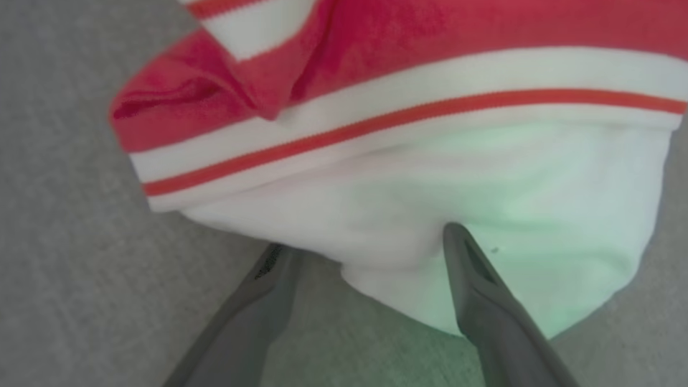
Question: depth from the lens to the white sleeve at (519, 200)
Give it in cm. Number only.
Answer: 8.9

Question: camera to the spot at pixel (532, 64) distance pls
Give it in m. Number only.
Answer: 0.080

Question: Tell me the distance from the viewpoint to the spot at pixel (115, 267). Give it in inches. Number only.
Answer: 3.7

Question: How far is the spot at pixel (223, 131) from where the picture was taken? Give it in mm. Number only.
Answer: 81

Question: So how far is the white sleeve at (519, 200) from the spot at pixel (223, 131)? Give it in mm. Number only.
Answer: 74

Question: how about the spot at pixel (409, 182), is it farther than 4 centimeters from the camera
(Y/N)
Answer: Y.

